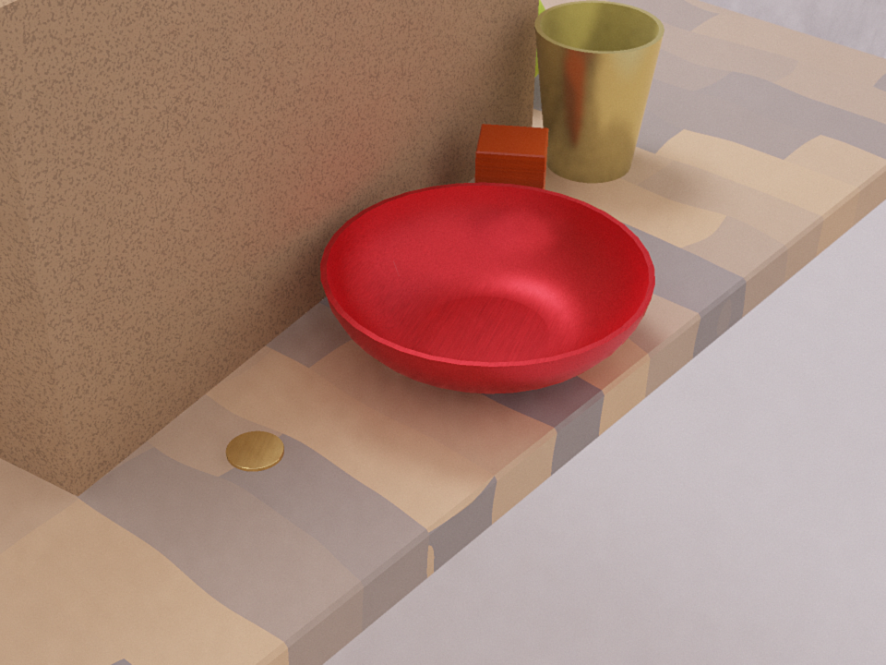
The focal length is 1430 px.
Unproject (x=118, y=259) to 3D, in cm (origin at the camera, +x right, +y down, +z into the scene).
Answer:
(-13.3, -3.0, 58.4)

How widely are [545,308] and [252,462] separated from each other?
18.0 cm

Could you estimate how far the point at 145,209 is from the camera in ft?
1.931

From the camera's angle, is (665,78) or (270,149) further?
(665,78)

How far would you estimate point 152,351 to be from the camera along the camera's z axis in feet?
2.048

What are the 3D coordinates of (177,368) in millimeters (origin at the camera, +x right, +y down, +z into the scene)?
(-120, 16, 644)

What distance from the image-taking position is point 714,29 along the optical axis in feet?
3.341

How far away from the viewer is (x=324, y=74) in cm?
67.0

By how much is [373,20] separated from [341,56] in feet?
0.094

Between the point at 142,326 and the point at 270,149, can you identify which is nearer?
the point at 142,326

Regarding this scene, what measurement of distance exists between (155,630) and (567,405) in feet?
0.722

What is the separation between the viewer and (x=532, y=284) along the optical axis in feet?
2.419

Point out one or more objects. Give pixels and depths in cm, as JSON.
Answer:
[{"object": "cup", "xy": [594, 85], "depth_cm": 79.1}]

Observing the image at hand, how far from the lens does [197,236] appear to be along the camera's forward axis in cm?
62.5

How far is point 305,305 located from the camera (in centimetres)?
72.3

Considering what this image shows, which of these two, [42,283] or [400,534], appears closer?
[42,283]

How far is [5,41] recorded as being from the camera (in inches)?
19.44

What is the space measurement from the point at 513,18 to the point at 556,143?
0.076 metres
